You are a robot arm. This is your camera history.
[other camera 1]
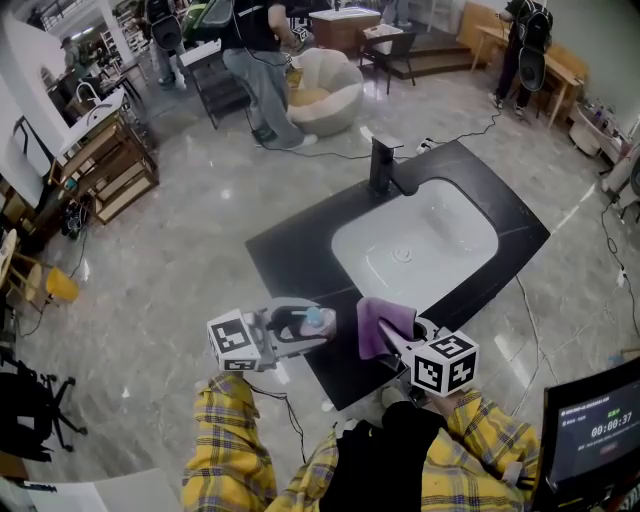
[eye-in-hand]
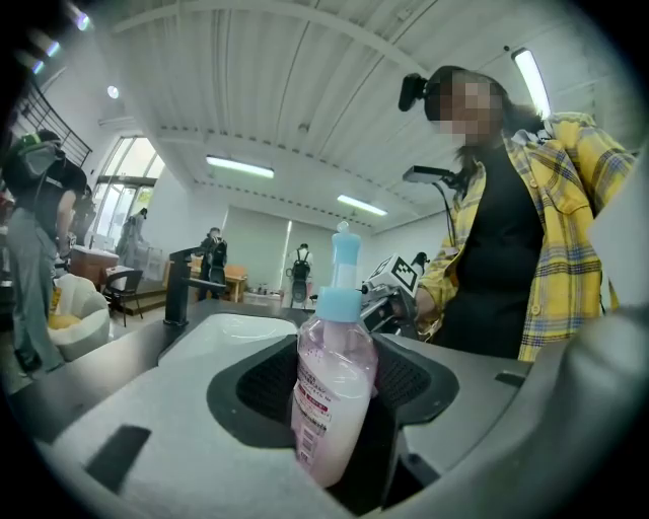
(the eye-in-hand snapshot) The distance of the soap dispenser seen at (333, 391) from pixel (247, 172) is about 385cm.
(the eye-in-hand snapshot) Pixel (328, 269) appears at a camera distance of 466cm.
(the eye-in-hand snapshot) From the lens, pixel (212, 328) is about 37cm away.
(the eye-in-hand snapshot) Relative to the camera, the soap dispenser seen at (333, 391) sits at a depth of 7cm.
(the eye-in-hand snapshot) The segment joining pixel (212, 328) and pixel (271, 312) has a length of 31cm.
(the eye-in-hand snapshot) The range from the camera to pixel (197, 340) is 27cm.
